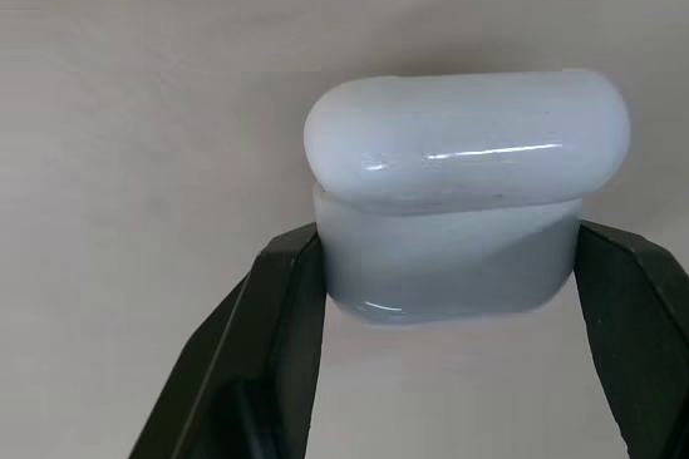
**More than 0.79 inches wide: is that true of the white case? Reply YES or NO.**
YES

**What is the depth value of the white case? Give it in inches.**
The white case sits 3.2 inches from the camera.

